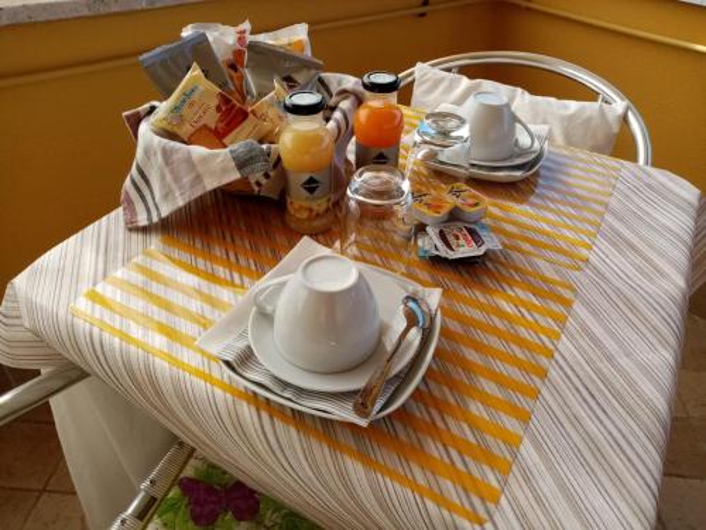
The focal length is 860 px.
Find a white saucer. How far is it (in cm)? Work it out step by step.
Location: (353, 375)
Endpoints: (264, 365), (417, 330)
Size in the image = sqrt((417 - 264)^2 + (365 - 330)^2) = 157 px
True size ≈ 12.9 cm
Depth = focal length * true size / size in the image = 860 * 12.9 / 157 = 70.7 cm
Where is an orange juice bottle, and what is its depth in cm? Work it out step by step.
Location: (307, 163)
Endpoints: (302, 91), (311, 232)
Size in the image = sqrt((311 - 302)^2 + (232 - 91)^2) = 141 px
True size ≈ 13.9 cm
Depth = focal length * true size / size in the image = 860 * 13.9 / 141 = 84.8 cm
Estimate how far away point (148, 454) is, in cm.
98.1
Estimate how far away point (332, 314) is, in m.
0.674
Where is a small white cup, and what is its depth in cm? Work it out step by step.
Location: (324, 314)
Endpoints: (285, 276), (365, 359)
Size in the image = sqrt((365 - 285)^2 + (359 - 276)^2) = 115 px
True size ≈ 9.1 cm
Depth = focal length * true size / size in the image = 860 * 9.1 / 115 = 68.1 cm
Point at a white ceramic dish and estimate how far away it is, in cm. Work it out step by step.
Location: (400, 389)
Endpoints: (259, 395), (437, 344)
Size in the image = sqrt((437 - 259)^2 + (395 - 344)^2) = 185 px
True size ≈ 15.0 cm
Depth = focal length * true size / size in the image = 860 * 15.0 / 185 = 69.7 cm
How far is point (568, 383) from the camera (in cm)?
72.7
